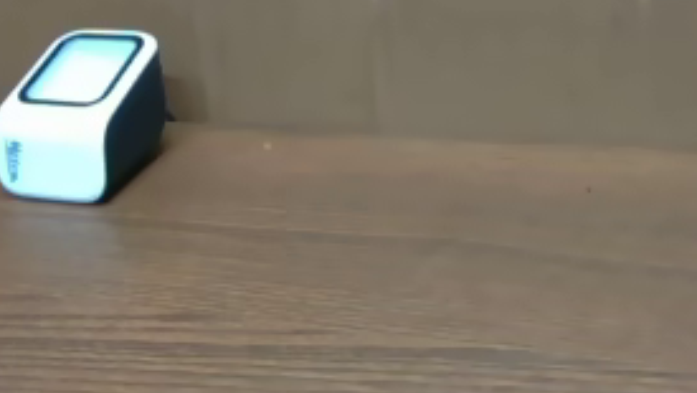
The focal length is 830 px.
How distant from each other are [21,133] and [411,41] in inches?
11.27

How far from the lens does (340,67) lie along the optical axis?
2.113 feet

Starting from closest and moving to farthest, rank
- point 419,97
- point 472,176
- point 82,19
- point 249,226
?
point 249,226, point 472,176, point 419,97, point 82,19

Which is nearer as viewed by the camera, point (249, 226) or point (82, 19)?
point (249, 226)

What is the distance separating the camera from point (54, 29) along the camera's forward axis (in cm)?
70.4

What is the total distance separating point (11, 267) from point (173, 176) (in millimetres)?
141

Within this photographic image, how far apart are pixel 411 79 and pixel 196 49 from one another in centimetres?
18.1

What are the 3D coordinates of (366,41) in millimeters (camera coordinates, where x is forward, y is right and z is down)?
(628, 14, -119)

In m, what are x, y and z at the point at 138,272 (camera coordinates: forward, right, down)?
(0.489, -0.124, 0.045)

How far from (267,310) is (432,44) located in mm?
264

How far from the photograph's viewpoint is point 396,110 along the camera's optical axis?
648 mm

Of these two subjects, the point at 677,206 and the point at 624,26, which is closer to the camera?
the point at 677,206

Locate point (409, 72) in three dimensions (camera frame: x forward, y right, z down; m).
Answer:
(0.631, 0.047, -0.096)

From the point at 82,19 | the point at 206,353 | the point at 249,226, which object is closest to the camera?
the point at 206,353

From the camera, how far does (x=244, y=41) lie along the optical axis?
0.658 meters

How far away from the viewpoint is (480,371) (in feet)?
1.293

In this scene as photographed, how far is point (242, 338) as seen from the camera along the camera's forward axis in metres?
0.427

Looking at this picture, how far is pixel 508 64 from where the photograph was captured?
60.6 centimetres

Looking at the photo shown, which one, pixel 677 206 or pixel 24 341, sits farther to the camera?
pixel 677 206

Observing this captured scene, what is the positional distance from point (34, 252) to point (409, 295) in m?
0.239

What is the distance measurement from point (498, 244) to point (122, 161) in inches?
10.66

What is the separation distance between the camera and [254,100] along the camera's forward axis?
26.72 inches

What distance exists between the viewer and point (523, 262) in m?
0.477
